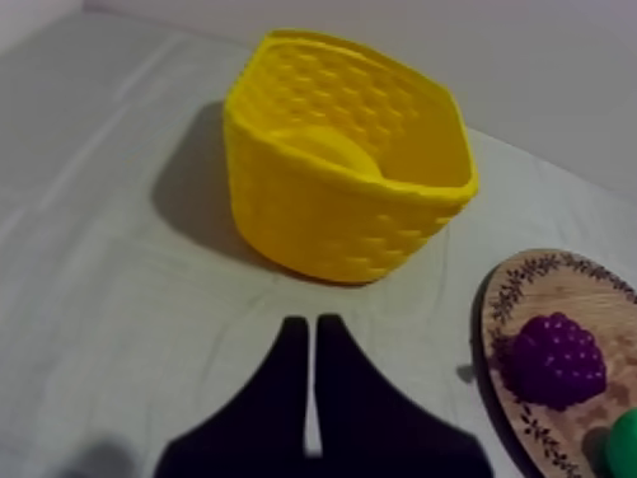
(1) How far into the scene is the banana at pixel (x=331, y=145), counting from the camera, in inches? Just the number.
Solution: 21
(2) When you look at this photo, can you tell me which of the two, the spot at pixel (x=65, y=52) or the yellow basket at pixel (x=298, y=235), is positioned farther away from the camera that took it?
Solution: spot at pixel (x=65, y=52)
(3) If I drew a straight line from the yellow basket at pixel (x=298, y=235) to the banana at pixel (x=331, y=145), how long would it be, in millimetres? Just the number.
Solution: 203
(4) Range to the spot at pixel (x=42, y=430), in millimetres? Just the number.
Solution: 236
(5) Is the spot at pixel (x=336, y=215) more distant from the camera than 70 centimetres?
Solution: no
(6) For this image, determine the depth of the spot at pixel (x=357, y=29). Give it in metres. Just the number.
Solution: 0.62
